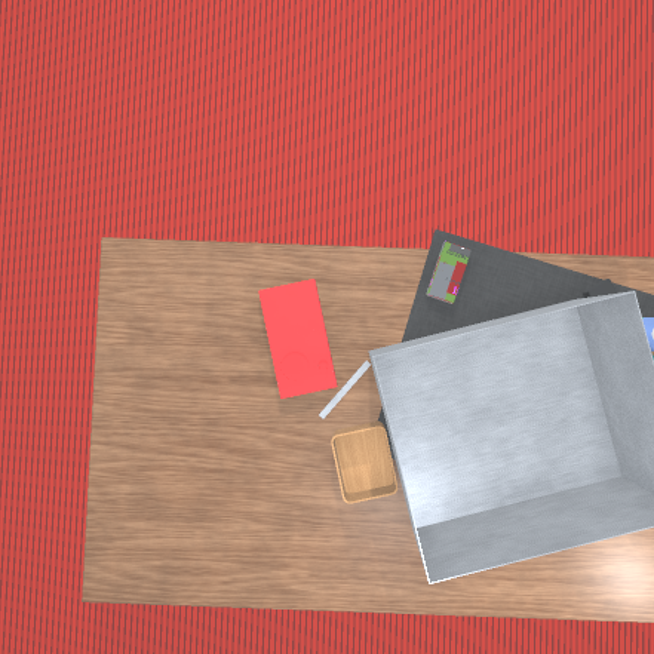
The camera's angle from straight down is 2 degrees.
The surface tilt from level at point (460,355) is 0 degrees.
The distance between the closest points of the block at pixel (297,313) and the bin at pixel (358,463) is 7.3 centimetres.
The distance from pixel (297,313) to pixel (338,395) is 15.8 centimetres.
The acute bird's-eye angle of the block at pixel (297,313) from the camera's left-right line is 78 degrees.
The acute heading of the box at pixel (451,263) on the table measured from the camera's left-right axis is 71 degrees.
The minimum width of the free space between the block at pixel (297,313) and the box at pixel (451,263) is 18.1 centimetres.
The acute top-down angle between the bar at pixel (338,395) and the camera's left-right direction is 49 degrees.
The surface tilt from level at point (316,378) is 1 degree.
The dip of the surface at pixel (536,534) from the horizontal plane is 90 degrees.
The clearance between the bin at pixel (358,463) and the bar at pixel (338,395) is 2.9 centimetres.
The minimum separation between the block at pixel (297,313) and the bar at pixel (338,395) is 0.8 centimetres.
